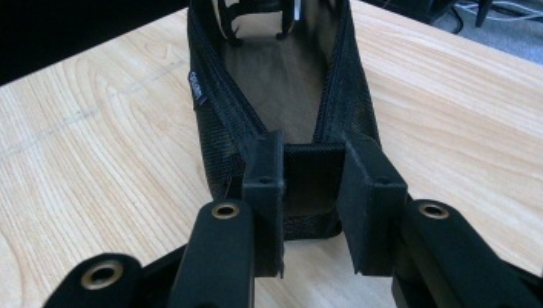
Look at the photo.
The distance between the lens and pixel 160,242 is 16.9cm.
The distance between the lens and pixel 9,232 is 17.6cm.
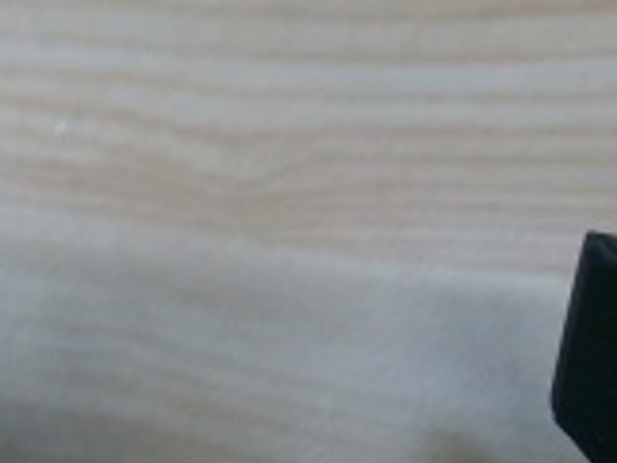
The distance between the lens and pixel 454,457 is 12.1cm.
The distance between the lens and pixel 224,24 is 15.3cm.
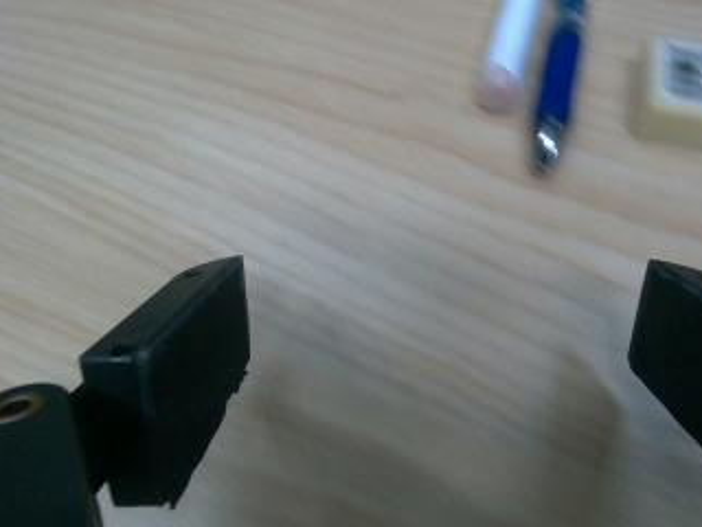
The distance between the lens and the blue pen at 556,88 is 13.7cm.
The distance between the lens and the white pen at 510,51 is 14.2cm.
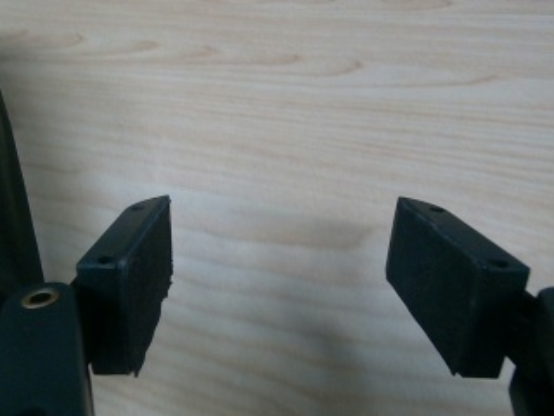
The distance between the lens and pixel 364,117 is 18.4cm.
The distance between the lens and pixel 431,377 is 12.7cm.
